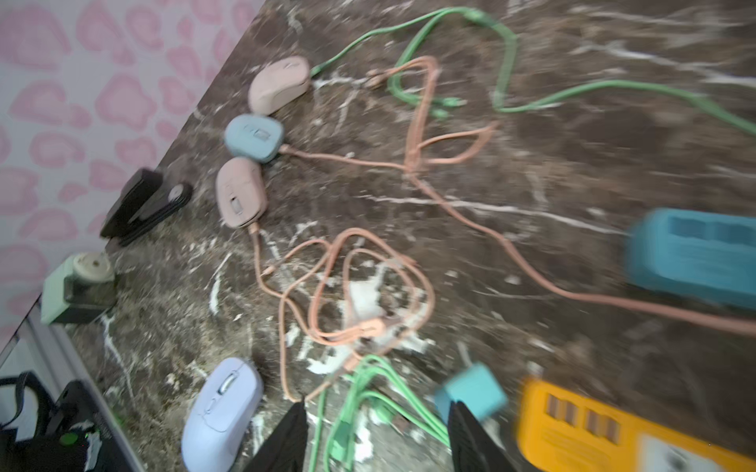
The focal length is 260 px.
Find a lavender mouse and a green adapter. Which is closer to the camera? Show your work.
Lavender mouse: at (223, 413), depth ~ 25.4 cm
Green adapter: at (77, 285), depth ~ 37.3 cm
Compare the depths: 25.4 < 37.3
Answer: lavender mouse
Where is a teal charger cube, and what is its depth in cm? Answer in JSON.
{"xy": [469, 392], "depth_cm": 18.6}
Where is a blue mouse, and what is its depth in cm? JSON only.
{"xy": [253, 136], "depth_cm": 37.1}
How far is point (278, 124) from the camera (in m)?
0.380
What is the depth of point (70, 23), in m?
0.399
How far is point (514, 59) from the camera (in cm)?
30.4
